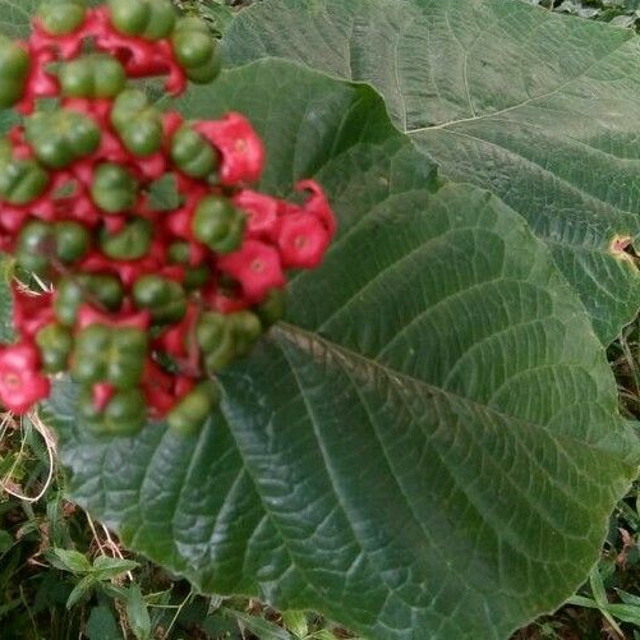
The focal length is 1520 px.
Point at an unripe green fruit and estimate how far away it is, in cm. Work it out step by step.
Position in the image: (61, 136)
Endpoints: (26, 134), (100, 138)
Apparent span = sqrt((100 - 26)^2 + (138 - 134)^2) = 74 px
Real span: about 1.1 cm
Distance from the camera = focal length * real span / apparent span = 1520 * 1.1 / 74 = 22.6 cm
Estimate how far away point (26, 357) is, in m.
0.231
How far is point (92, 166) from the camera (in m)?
0.229
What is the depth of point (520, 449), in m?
0.283
